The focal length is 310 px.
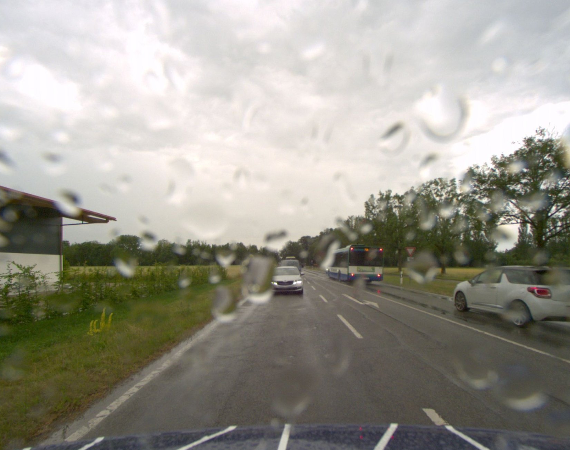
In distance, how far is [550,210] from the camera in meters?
21.9

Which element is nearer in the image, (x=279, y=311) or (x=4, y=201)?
(x=279, y=311)

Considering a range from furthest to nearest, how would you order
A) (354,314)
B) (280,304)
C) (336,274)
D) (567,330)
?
(336,274), (280,304), (354,314), (567,330)

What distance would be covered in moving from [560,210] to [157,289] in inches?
1075

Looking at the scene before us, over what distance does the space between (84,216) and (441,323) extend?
3596 cm

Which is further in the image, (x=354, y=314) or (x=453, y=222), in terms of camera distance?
(x=453, y=222)

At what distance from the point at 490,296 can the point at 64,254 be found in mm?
44283

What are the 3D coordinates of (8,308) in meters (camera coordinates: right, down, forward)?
(-7.69, 2.36, 8.58)

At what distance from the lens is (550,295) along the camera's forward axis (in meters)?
6.19

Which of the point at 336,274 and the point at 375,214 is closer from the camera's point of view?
the point at 336,274

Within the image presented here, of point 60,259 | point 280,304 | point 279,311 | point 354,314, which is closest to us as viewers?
point 354,314

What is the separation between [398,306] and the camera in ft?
37.2

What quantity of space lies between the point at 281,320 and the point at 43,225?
1269 inches

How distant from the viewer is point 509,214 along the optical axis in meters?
24.4

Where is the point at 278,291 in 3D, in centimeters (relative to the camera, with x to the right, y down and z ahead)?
(-32, 334, 1508)

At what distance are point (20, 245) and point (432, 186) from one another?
43113 millimetres

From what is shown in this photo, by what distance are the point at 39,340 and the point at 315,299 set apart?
9873mm

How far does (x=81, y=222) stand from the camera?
1304 inches

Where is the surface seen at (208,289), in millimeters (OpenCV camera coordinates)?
(-5978, 5129, 24304)

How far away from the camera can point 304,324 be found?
26.9ft

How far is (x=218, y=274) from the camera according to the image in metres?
33.0

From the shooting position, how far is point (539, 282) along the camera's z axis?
661 cm

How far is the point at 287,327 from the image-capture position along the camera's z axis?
25.9ft
